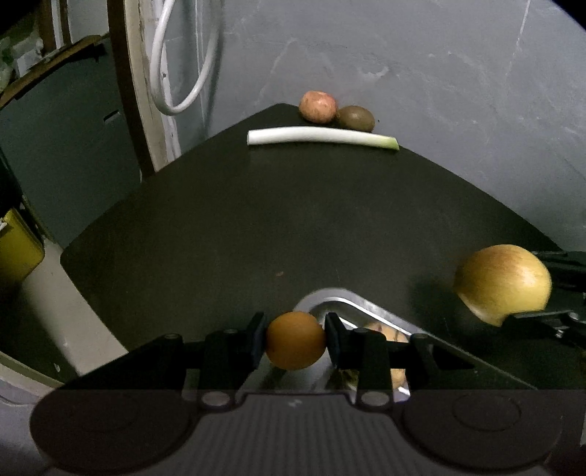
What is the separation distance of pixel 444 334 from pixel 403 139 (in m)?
0.35

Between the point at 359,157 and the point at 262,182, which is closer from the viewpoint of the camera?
the point at 262,182

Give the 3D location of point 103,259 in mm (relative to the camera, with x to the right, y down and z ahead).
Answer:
(-215, 8, 243)

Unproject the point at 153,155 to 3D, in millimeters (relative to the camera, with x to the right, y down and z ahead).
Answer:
(-389, -260, 622)

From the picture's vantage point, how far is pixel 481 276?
143mm

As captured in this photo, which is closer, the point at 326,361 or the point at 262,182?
the point at 326,361

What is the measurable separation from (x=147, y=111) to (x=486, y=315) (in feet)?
2.37

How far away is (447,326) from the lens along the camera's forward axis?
0.24 m

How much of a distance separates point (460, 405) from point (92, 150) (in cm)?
108.1

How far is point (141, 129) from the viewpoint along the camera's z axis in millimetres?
560

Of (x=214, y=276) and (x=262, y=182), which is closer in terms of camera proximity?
(x=214, y=276)

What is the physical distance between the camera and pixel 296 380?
199mm

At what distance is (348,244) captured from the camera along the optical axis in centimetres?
28.9

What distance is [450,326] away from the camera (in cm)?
24.0

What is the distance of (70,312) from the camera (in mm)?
881

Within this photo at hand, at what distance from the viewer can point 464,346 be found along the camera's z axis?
0.23 metres

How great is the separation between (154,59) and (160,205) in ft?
0.88

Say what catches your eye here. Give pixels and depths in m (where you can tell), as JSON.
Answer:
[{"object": "metal tray", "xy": [344, 306], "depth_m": 0.230}, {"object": "pale fruit", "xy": [392, 335]}, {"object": "black table", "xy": [293, 220], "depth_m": 0.302}, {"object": "kiwi", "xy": [356, 118], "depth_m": 0.403}, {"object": "reddish apple", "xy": [317, 106], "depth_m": 0.412}, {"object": "leek", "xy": [322, 138], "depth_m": 0.391}]
